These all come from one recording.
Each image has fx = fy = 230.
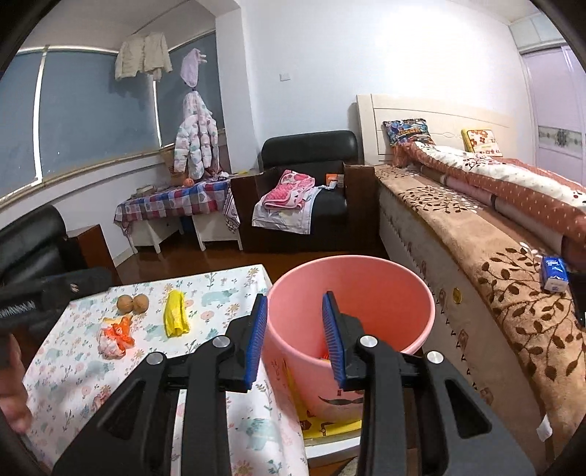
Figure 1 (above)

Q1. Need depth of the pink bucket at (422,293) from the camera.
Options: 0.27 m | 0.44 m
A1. 0.27 m

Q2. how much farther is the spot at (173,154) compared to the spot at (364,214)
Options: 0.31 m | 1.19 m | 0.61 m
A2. 0.31 m

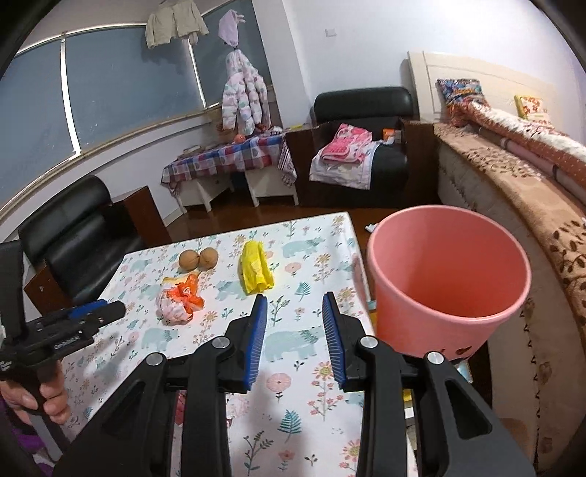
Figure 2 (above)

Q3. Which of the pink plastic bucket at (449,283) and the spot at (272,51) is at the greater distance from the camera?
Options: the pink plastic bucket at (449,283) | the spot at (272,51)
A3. the spot at (272,51)

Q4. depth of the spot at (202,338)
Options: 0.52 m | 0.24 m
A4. 0.24 m

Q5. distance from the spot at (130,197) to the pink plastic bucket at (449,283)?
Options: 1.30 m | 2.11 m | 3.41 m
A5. 1.30 m

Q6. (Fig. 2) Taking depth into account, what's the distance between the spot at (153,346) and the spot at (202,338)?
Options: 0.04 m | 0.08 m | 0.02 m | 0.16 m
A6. 0.08 m

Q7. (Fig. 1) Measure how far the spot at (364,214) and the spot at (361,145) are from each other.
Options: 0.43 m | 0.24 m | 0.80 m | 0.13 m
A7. 0.80 m

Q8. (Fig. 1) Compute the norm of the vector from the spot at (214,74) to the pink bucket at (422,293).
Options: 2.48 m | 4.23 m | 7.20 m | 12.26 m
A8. 2.48 m

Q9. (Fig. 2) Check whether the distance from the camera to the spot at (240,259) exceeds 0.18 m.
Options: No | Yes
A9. Yes

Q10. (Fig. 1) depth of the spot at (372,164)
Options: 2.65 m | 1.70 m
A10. 1.70 m

